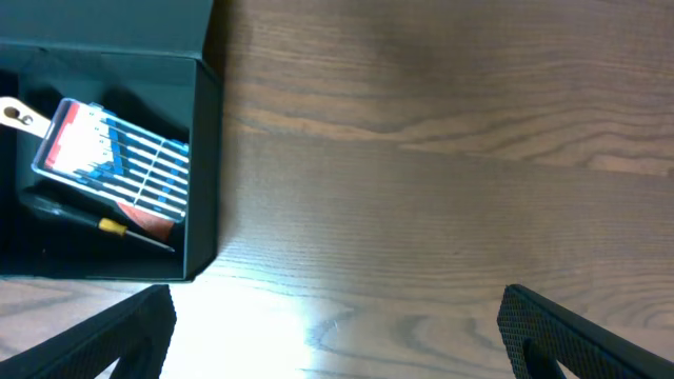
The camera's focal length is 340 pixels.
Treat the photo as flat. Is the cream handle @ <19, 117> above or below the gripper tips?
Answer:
above
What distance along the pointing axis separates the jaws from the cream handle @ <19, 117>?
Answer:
23.2 cm
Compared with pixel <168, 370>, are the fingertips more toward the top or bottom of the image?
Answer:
top
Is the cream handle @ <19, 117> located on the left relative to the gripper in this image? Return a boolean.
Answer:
true
